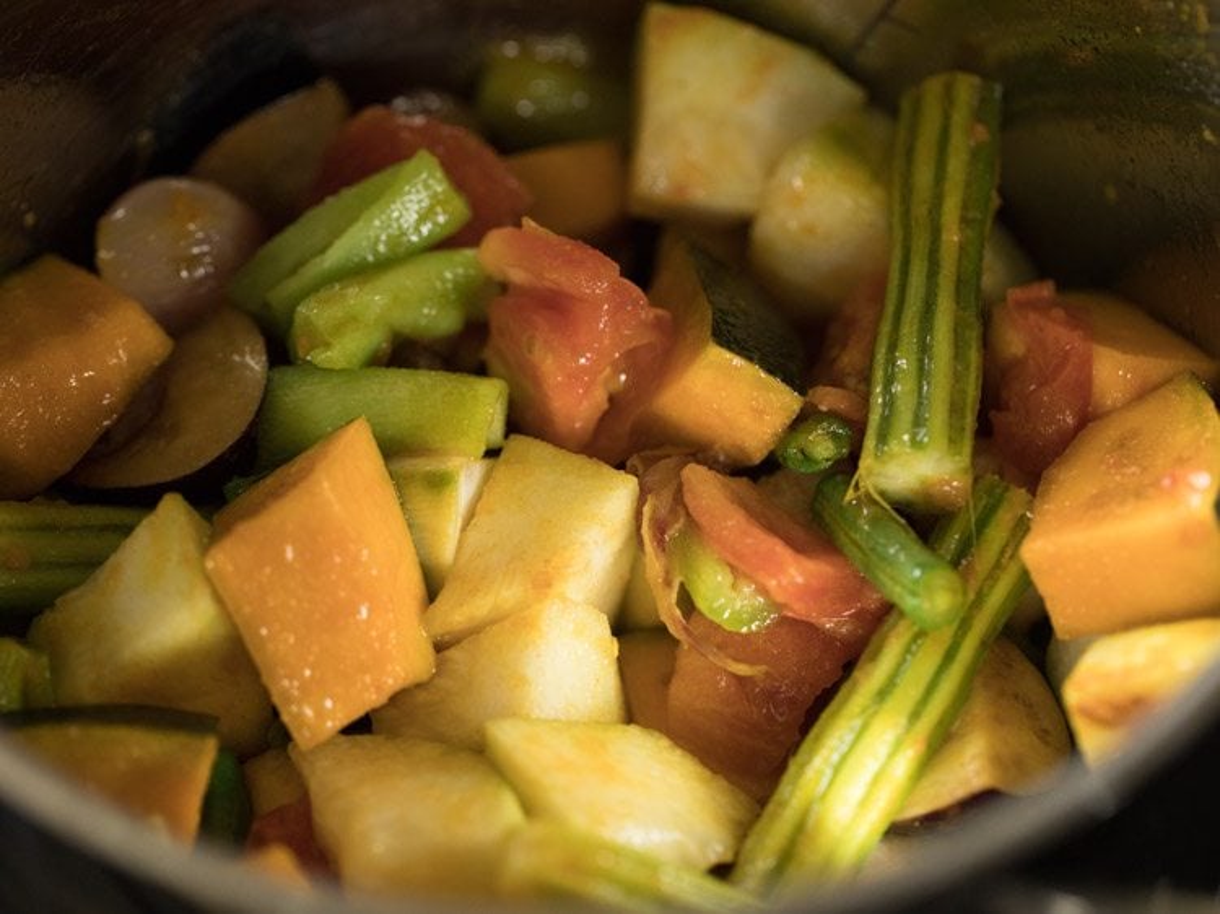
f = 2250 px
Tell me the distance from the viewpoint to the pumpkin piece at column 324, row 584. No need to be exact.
28 cm.
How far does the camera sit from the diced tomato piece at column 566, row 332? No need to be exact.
31 cm.
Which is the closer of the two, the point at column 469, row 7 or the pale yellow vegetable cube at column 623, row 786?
The pale yellow vegetable cube at column 623, row 786.
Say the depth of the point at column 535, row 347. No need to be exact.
31 cm.
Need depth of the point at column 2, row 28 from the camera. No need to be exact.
30 cm.
